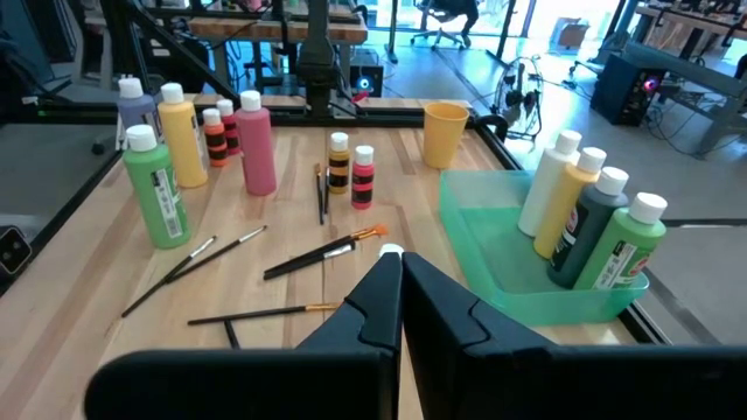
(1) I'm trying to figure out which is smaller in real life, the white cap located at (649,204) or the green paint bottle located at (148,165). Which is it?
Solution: The white cap
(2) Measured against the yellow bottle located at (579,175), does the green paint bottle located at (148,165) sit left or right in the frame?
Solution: Left
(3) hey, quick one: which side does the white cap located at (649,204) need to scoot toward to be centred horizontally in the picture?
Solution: Left
